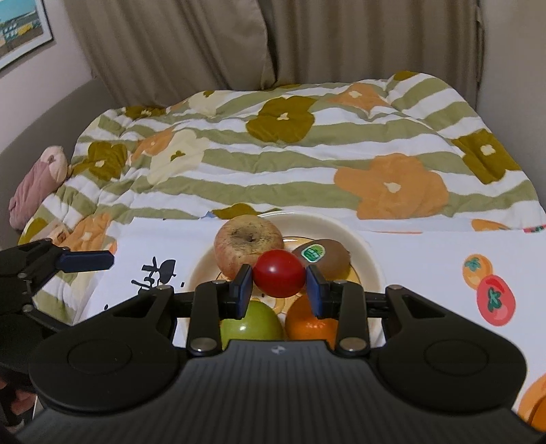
- The surface at (388, 85) and the surface at (253, 28): distance in m? Tell me briefly.
- About 0.617 meters apart.
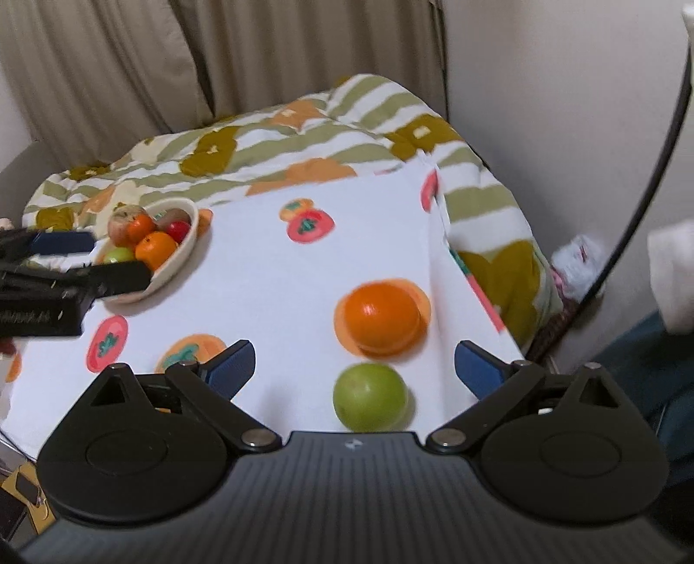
- The apple at pixel (123, 219) and the bowl at pixel (173, 260): distance in m? Tell me briefly.
- About 0.134 meters apart.
